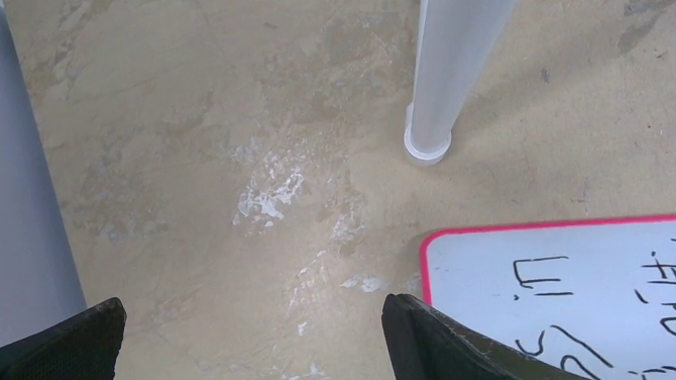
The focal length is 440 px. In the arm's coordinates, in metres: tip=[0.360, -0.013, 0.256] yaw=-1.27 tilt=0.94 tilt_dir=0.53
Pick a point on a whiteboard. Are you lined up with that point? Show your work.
Whiteboard: pixel (581, 291)
Where the gripper would land, going straight down: (356, 273)
Error right in the image ≈ 0.171 m
Error up in the image ≈ -0.011 m
Image right, in the arm's axes = (cos(yaw), sin(yaw)) = (cos(-1.27), sin(-1.27)) = (0.296, -0.955)
Image up, in the arm's axes = (-sin(yaw), cos(yaw)) = (0.955, 0.296)
Move = error right × image right + error up × image up = 0.171 × (0.296, -0.955) + (-0.011) × (0.955, 0.296) = (0.040, -0.167) m
New position = tip + move = (0.360, -0.013) + (0.040, -0.167) = (0.400, -0.180) m
Distance to move = √(0.040² + (-0.167)²) = 0.172 m
Lined up (within 0.02 m)? 0.172 ≥ 0.02, so no
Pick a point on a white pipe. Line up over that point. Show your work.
White pipe: pixel (465, 8)
Where the gripper would land, going straight down: (356, 273)
Error right in the image ≈ 0.066 m
Error up in the image ≈ 0.089 m
Image right, in the arm's axes = (cos(yaw), sin(yaw)) = (cos(-1.27), sin(-1.27)) = (0.296, -0.955)
Image up, in the arm's axes = (-sin(yaw), cos(yaw)) = (0.955, 0.296)
Move = error right × image right + error up × image up = 0.066 × (0.296, -0.955) + 0.089 × (0.955, 0.296) = (0.105, -0.037) m
New position = tip + move = (0.360, -0.013) + (0.105, -0.037) = (0.465, -0.050) m
Distance to move = √(0.105² + (-0.037)²) = 0.111 m
Lined up before the move (within 0.02 m)? 0.111 ≥ 0.02, so no
